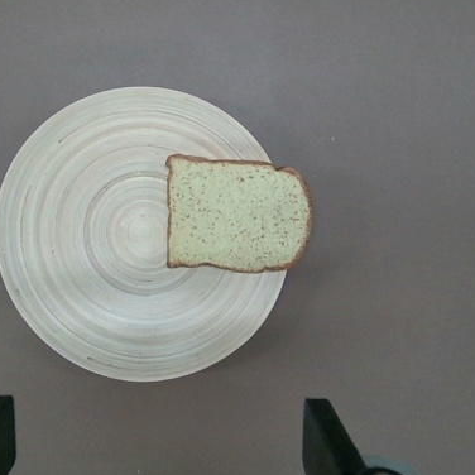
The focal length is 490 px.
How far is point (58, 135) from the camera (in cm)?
48.6
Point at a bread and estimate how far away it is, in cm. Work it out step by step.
Position in the image: (240, 214)
Edge pixels: (170, 210), (310, 220)
Size in the image = √((310 − 170)² + (220 − 210)²) = 140 px
True size ≈ 13.8 cm
Distance = focal length × true size / size in the image = 490 × 13.8 / 140 = 48.3 cm
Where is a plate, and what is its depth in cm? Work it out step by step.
Position in the image: (82, 210)
Edge pixels: (115, 90), (157, 379)
Size in the image = √((157 − 115)² + (379 − 90)²) = 292 px
True size ≈ 29.7 cm
Distance = focal length × true size / size in the image = 490 × 29.7 / 292 = 49.8 cm
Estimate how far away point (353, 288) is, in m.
0.534
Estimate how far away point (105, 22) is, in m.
0.504
